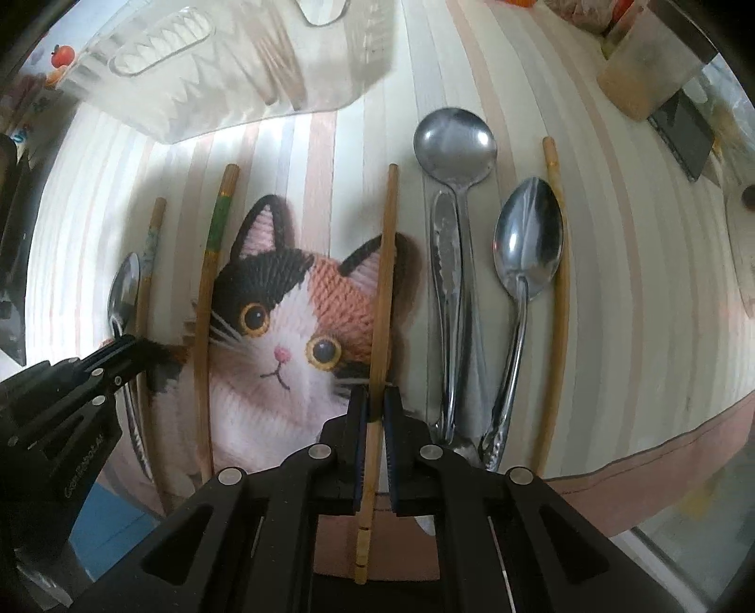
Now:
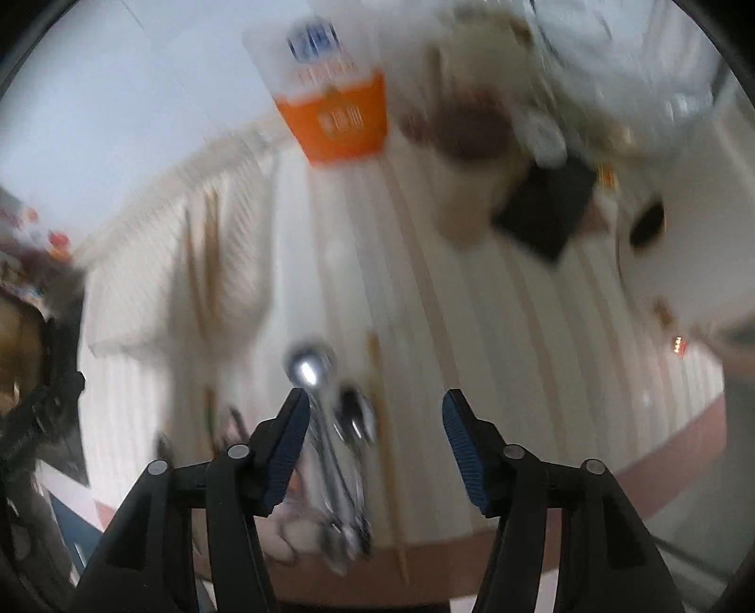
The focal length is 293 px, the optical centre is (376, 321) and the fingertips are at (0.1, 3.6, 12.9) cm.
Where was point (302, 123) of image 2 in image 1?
out of view
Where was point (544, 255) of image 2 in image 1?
[688, 168]
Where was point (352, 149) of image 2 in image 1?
out of view
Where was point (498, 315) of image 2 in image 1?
[662, 191]
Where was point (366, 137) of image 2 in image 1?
out of view
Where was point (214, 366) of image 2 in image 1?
[260, 134]
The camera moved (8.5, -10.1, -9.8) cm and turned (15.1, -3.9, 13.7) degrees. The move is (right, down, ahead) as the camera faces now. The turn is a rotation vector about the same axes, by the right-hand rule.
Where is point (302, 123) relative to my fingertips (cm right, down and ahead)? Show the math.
In image 1: out of view, so can't triangulate
Estimated depth ≈ 23.5 cm
Right of the camera ≈ -7.4 cm
Down from the camera ≈ -19.7 cm
Offset = (right, down, depth) − fingertips = (-7.4, -19.7, 23.5) − (0.1, 3.6, 12.9) = (-7.5, -23.3, 10.6) cm
Between the fingers? no
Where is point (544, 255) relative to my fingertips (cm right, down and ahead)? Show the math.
In image 1: (688, 168)
Lens distortion: too large to triangulate
Estimated depth ≈ 22.0 cm
Right of the camera ≈ 14.6 cm
Down from the camera ≈ -5.8 cm
Offset = (right, down, depth) − fingertips = (14.6, -5.8, 22.0) − (0.1, 3.6, 12.9) = (14.5, -9.4, 9.1) cm
Between the fingers? no
